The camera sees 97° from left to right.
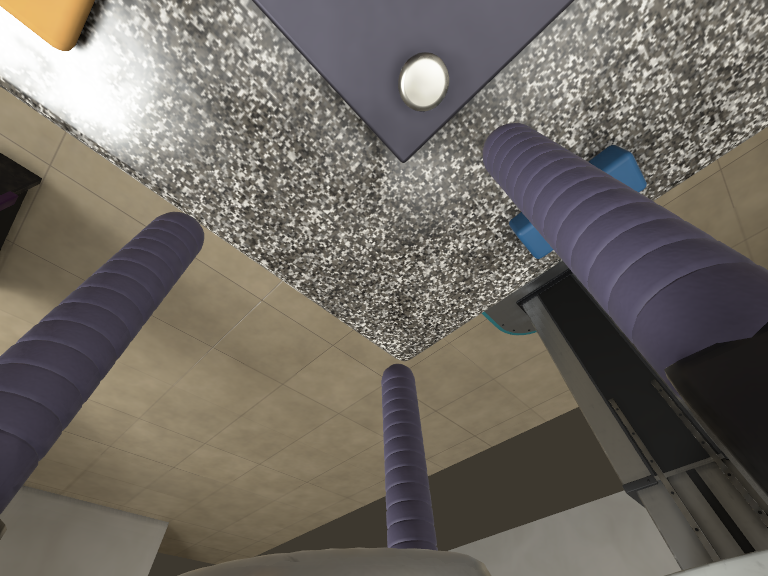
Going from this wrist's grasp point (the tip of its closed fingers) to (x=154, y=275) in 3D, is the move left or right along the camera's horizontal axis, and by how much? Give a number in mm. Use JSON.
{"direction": "left", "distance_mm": 55}

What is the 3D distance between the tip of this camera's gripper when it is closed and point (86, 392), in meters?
0.09

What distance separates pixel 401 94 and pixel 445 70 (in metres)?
0.03

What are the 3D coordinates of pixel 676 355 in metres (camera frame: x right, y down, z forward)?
(0.034, 0.008, 0.040)

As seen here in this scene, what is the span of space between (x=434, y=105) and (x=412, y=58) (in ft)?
0.08

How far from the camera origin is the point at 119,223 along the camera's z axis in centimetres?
123.5

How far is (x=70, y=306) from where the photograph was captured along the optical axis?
0.252 feet

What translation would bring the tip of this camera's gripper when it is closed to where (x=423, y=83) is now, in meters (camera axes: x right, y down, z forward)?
(0.030, -0.100, 0.045)

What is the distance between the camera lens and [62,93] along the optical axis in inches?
8.20

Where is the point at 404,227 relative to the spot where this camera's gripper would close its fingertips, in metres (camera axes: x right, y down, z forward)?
(0.025, -0.038, 0.131)

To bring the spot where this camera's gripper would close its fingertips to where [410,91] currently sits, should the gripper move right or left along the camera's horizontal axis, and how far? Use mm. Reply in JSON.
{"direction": "right", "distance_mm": 23}

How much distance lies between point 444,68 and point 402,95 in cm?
2.5

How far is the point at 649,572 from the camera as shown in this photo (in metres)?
2.45

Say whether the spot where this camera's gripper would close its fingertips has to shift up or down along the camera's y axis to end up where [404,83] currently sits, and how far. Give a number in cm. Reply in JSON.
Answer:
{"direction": "up", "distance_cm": 10.0}

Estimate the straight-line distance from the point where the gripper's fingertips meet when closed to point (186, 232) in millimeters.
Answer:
63

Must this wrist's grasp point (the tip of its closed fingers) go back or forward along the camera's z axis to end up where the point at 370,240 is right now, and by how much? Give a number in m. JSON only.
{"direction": "forward", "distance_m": 0.137}

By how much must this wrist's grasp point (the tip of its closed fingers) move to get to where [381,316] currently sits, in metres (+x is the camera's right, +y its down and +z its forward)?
(0.007, 0.037, 0.187)

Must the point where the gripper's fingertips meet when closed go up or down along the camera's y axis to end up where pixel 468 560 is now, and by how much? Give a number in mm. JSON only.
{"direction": "down", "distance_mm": 40}

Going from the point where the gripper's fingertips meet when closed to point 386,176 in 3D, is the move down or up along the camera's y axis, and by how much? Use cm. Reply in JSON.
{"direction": "up", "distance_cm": 7.0}

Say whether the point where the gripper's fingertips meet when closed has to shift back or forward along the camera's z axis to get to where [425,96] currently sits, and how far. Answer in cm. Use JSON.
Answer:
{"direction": "forward", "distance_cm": 4.9}
